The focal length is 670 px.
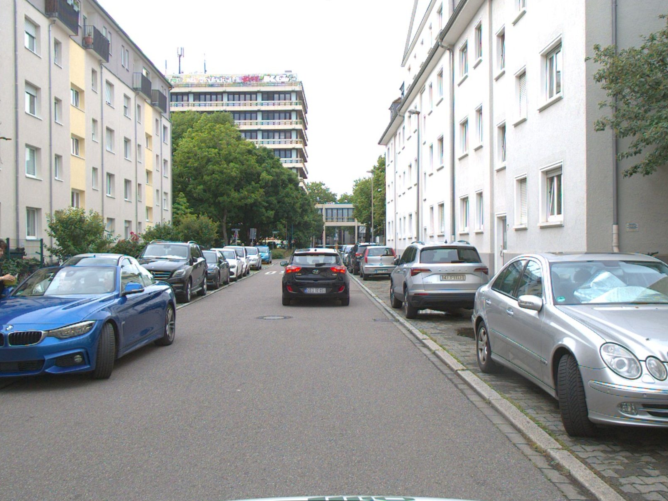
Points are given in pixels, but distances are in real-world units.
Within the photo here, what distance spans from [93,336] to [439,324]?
7.42 meters

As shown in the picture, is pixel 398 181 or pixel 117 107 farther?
pixel 398 181

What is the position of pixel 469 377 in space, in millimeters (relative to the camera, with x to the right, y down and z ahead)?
(1620, 1449, 8130)

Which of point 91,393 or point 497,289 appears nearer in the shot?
point 91,393

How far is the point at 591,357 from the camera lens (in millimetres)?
5230

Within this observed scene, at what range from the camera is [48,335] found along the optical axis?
24.4 ft

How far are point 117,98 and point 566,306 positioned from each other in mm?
42627

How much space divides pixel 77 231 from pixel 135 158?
21.2 m

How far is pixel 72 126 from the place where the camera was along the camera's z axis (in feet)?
118

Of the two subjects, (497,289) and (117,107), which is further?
(117,107)

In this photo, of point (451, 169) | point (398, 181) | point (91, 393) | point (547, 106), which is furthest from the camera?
point (398, 181)

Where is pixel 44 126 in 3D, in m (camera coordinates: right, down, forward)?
(-13.94, -5.69, 32.27)

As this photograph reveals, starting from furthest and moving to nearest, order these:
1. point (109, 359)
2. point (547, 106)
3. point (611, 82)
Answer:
point (547, 106) > point (611, 82) > point (109, 359)

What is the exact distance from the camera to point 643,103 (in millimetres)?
13117

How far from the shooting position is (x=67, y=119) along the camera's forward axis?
35.3 meters

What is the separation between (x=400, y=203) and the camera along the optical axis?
50692mm

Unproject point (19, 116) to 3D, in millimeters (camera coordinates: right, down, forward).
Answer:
(-13829, -5615, 29437)

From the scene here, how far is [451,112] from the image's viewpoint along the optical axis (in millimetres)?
30579

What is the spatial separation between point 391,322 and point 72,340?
7335 millimetres

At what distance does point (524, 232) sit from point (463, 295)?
298 inches

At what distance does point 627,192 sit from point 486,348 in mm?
9111

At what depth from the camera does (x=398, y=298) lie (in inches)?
675

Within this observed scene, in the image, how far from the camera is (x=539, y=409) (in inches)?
249
